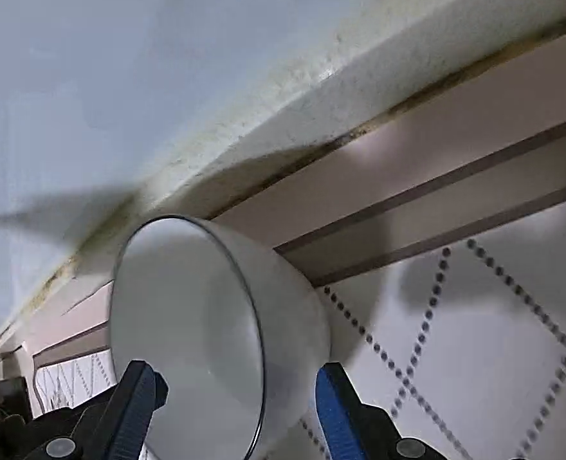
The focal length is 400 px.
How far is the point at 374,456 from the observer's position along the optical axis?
7.3cm

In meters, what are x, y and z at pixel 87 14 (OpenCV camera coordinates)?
(-0.054, -0.065, 0.094)

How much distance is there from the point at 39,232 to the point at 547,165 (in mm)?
277

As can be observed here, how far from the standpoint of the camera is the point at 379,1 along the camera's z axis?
11.6 cm

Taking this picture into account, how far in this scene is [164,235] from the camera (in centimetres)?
17.1

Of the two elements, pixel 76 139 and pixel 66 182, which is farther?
pixel 66 182

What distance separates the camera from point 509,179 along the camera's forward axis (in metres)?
0.125

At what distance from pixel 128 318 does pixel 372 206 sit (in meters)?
0.132

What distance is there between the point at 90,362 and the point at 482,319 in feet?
1.174

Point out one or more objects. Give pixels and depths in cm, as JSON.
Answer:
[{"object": "white bowl", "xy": [211, 347], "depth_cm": 19.6}]

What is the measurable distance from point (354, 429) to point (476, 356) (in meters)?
0.073

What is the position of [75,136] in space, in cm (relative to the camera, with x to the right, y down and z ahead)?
(-8.7, -4.2, 14.9)

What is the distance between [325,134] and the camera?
17.5 cm

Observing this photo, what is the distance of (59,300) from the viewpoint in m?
0.349

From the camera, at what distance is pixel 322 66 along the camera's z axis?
13.6 cm

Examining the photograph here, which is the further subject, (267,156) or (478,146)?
(267,156)

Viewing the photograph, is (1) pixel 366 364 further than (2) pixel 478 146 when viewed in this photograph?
Yes

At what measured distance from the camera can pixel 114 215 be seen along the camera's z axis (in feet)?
0.766
